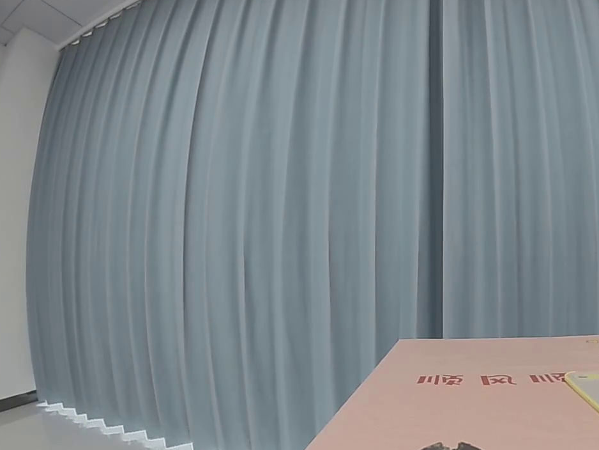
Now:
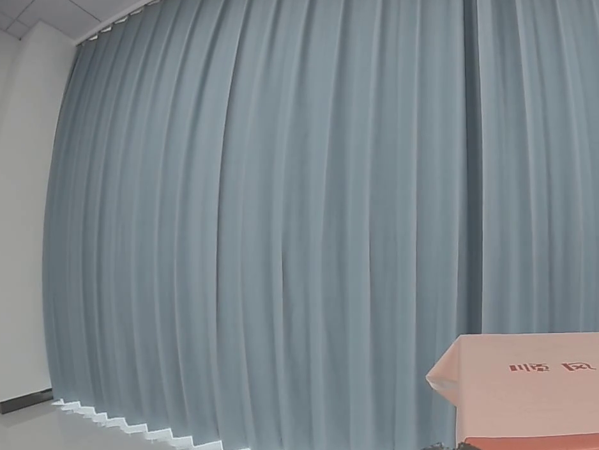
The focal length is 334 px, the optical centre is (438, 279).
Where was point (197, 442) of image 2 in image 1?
[170, 443]
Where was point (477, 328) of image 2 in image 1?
[437, 331]
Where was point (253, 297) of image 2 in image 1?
[218, 299]
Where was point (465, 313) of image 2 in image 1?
[428, 315]
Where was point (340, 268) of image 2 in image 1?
[302, 269]
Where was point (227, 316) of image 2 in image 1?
[195, 318]
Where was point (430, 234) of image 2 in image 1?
[390, 233]
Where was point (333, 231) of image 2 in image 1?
[295, 232]
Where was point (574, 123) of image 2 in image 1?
[543, 115]
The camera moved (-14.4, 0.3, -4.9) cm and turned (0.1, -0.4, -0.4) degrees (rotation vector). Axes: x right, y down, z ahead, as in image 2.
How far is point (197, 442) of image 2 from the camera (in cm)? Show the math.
In image 1: (170, 443)
Lens distortion: too large to triangulate
Estimated depth ~ 139.8 cm
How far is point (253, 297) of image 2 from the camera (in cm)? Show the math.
In image 1: (218, 299)
Lens distortion: too large to triangulate
Estimated depth ~ 140.0 cm
